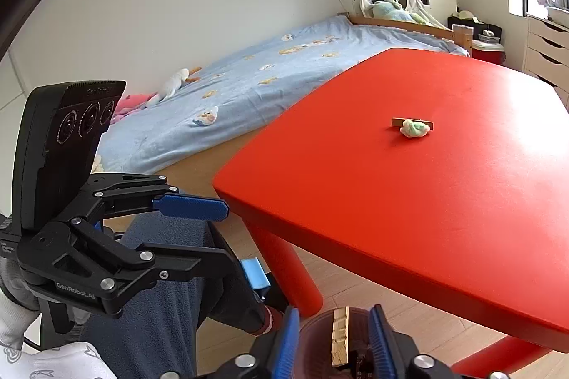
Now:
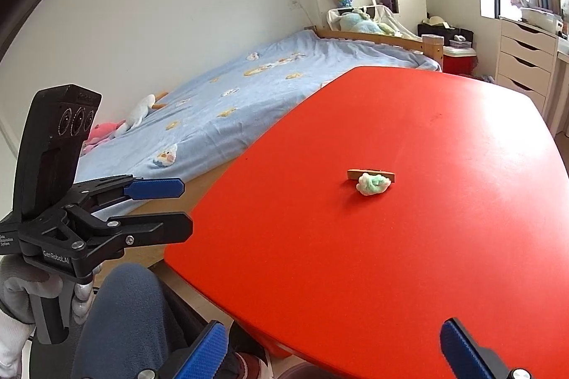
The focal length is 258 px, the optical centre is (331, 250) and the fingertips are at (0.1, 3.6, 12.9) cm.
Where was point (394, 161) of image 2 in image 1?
[431, 116]
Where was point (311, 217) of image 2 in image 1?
[359, 151]
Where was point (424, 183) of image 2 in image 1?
[458, 134]
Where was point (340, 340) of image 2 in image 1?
[393, 241]
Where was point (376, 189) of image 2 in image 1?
[418, 132]
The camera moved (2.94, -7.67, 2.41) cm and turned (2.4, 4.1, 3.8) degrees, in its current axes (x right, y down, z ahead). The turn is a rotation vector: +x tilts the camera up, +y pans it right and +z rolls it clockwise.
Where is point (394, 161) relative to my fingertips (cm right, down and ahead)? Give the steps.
Match in image 1: (431, 116)
Lens distortion: too large to triangulate
Estimated depth ≈ 32.5 cm
Right of the camera ≈ 8.4 cm
Down from the camera ≈ -12.0 cm
From the fingertips = (right, down, depth) - fingertips = (8.4, -12.0, 32.5) - (0.1, 3.6, 12.9) = (8.3, -15.6, 19.6) cm
Between the fingers? no
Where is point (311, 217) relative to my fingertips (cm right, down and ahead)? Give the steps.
Match in image 1: (359, 151)
Lens distortion: too large to triangulate
Estimated depth ≈ 28.9 cm
Right of the camera = (x - centre x) * depth / focal length = (311 - 331) * 28.9 / 258 = -2.2 cm
Down from the camera = (y - centre y) * depth / focal length = (217 - 250) * 28.9 / 258 = -3.7 cm
From the fingertips = (right, down, depth) - fingertips = (-2.2, -3.7, 28.9) - (0.1, 3.6, 12.9) = (-2.3, -7.3, 16.0) cm
Between the fingers? no
